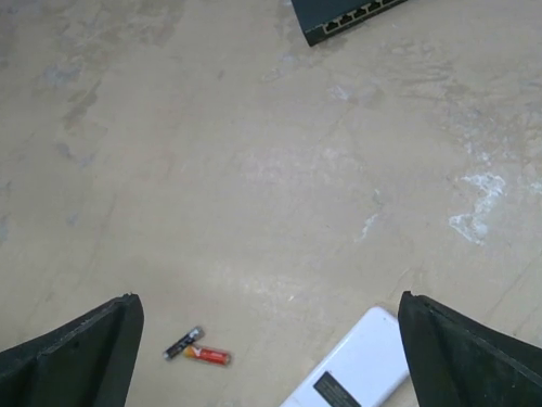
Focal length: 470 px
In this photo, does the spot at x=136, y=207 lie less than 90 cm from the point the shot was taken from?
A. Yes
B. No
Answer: A.
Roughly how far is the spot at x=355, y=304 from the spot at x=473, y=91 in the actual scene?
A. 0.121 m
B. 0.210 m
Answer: B.
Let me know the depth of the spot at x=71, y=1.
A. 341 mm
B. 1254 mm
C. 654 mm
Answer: C.
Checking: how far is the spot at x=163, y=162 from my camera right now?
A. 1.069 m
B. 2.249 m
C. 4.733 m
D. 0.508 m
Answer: D.
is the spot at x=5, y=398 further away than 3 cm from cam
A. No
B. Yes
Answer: B.
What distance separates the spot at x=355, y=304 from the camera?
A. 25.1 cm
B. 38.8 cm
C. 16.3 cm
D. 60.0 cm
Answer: B.
